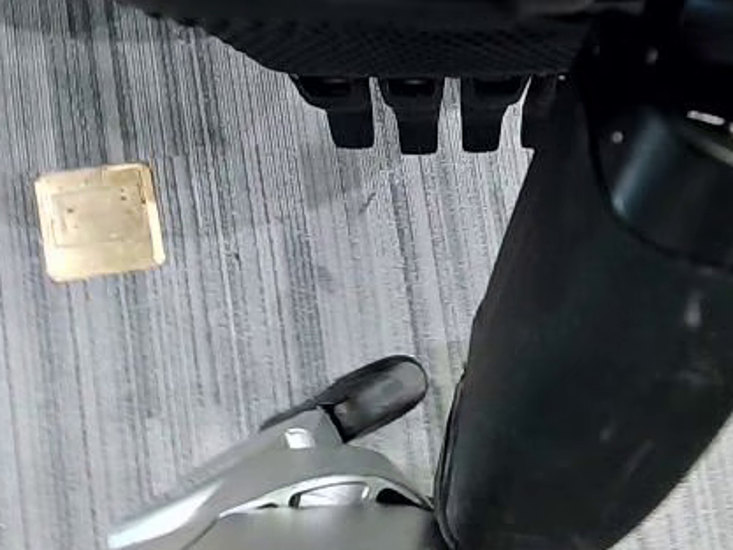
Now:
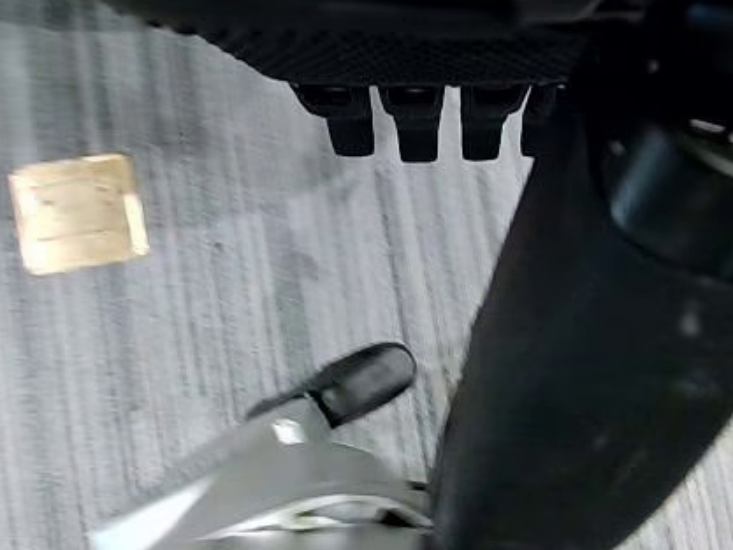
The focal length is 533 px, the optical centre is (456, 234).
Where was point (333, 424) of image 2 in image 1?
[345, 438]
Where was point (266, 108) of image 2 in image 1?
[285, 119]
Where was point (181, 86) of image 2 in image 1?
[204, 98]
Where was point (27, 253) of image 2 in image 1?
[49, 260]
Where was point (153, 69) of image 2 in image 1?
[173, 79]
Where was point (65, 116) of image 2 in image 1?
[88, 126]
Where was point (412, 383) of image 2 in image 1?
[423, 398]
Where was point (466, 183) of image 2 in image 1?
[481, 198]
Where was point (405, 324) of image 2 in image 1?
[417, 338]
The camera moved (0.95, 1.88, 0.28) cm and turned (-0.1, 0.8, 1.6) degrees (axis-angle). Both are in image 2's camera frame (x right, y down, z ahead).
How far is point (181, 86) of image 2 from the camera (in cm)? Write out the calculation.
Match in image 1: (204, 98)
Lens distortion: small
Without the rotation = (204, 98) rotated by (0.1, -0.8, -1.6) degrees = (191, 103)
Disparity in y = 103 - 86 = 17 px
Pixels from centre = 103 - 234 = -131 px
Depth = (focal length × move down - pixels from centre × move ahead) / disparity = (533 × 1.88 - (-131) × 0.28) / 17 = (1002.04 - (-36.68)) / 17 = 1038.72 / 17 = 61.1 cm
